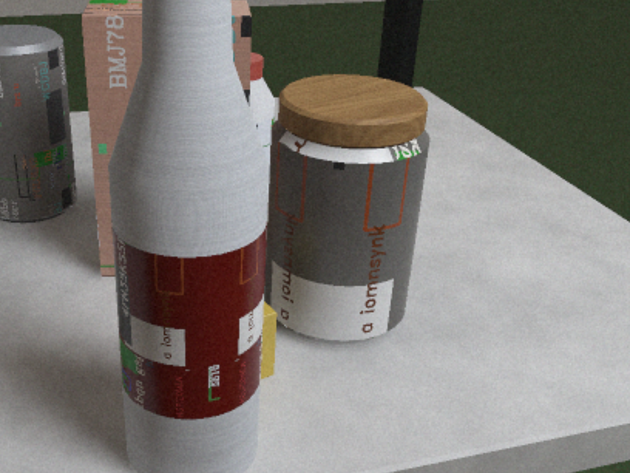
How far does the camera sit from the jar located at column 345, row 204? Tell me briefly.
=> 0.392 m, roughly.
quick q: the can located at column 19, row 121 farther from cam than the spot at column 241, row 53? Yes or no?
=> yes
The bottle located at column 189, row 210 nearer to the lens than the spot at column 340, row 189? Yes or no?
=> yes
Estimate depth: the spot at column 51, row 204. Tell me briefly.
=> 0.535 m or so.
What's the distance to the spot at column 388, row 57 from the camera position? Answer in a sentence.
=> It's roughly 1.938 m from the lens.
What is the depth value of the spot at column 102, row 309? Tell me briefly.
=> Approximately 0.450 m.
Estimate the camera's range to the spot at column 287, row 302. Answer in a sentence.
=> Its depth is about 0.431 m.
